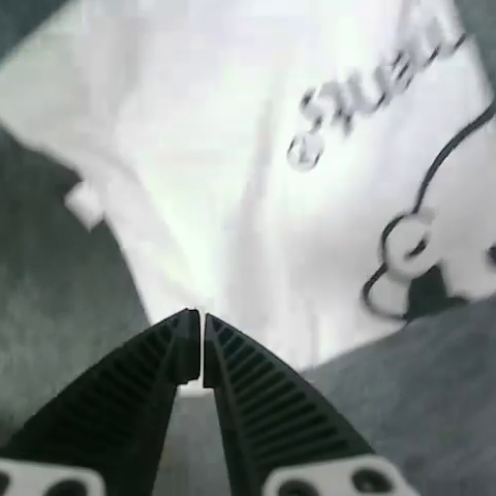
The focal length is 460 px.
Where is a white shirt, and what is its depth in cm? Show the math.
Pixel: (305, 175)
Edge pixels: (83, 223), (487, 77)
Span in the image = √((487 - 83)² + (223 - 77)²) = 430 px
Real span ≈ 17.4 cm
Distance from the camera = focal length · real span / span in the image = 460 · 17.4 / 430 = 18.6 cm
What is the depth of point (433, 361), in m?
0.232
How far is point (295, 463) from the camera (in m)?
0.080
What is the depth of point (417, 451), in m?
0.257
